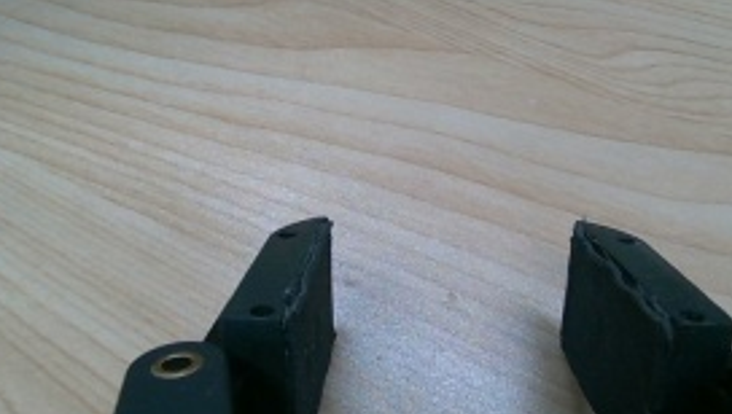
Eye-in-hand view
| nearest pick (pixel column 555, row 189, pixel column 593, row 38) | pixel column 555, row 189 |
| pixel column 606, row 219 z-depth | 123 millimeters |
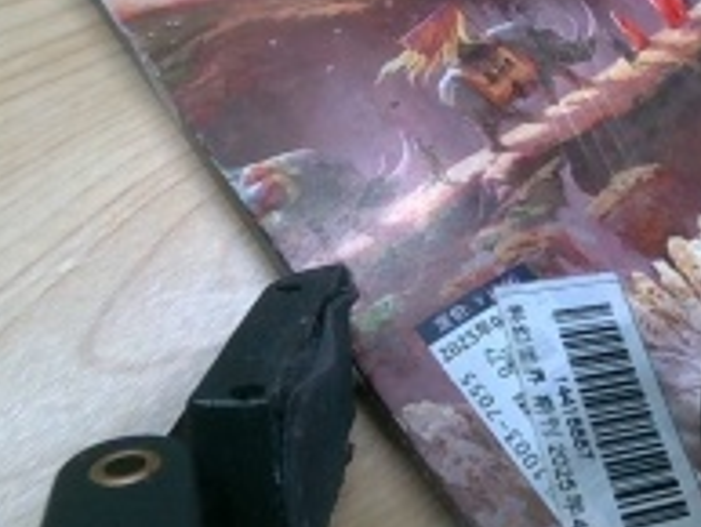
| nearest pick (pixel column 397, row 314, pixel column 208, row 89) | pixel column 397, row 314 |
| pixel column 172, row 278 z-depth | 120 millimeters |
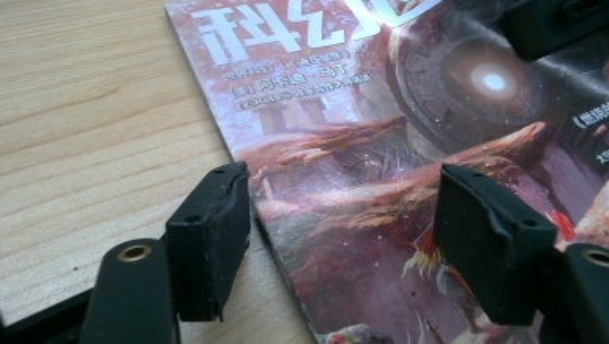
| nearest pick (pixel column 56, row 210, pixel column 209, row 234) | pixel column 209, row 234 |
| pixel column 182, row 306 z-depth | 70 millimeters |
